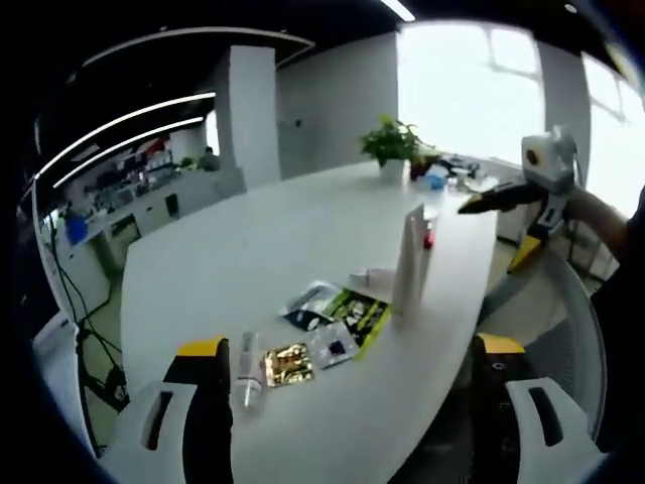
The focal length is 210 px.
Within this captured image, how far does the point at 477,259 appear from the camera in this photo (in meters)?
0.447

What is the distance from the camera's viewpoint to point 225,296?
14.65 inches

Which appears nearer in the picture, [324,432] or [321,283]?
[324,432]

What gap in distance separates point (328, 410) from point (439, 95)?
8.707 feet

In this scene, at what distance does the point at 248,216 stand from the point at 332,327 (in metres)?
0.607

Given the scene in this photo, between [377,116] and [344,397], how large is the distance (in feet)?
9.057

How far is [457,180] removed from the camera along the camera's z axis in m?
1.094

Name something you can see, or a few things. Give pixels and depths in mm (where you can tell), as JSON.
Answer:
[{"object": "bottle", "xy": [428, 237], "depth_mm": 280}, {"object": "potted plant", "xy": [395, 141], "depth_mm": 999}, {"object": "tube", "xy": [379, 279], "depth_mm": 381}, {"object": "small clear vial", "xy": [248, 368]}, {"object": "gold sachet", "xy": [287, 363], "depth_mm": 257}, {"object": "white table", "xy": [252, 242], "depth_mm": 562}]

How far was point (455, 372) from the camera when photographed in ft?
0.739

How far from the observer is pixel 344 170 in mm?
1407

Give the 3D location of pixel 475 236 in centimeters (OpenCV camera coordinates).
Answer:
(39.2, -3.5, 54.9)

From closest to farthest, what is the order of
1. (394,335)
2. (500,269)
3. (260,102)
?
(394,335), (500,269), (260,102)

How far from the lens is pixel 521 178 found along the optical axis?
0.701 ft

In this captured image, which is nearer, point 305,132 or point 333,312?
point 333,312

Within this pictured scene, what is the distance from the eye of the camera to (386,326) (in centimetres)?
31.1

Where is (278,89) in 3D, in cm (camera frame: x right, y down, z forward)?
(-106.4, -261.6, 268.7)

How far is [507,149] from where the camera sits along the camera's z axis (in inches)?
62.25

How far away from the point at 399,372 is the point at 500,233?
2.344 m
